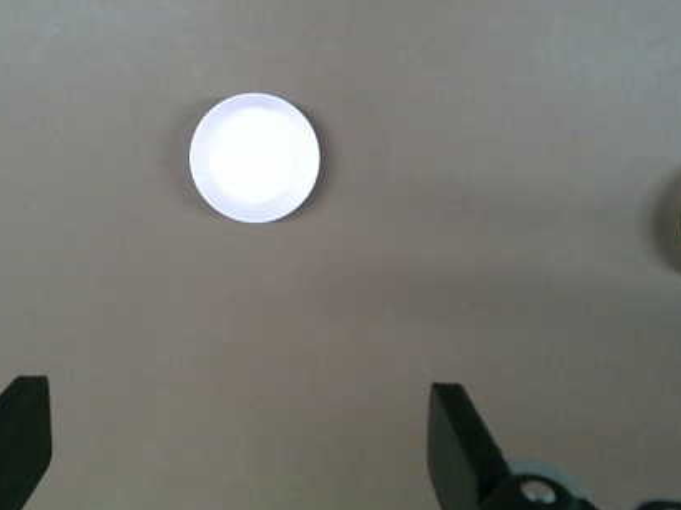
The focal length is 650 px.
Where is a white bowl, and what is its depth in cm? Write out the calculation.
Location: (254, 148)
Endpoints: (190, 157), (319, 157)
Size in pixels = 319 - 190 = 129 px
Actual size ≈ 12.2 cm
Depth = focal length * actual size / size in pixels = 650 * 12.2 / 129 = 61.5 cm
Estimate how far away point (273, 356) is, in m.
0.658
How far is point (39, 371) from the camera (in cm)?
66.1
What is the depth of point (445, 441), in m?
0.136
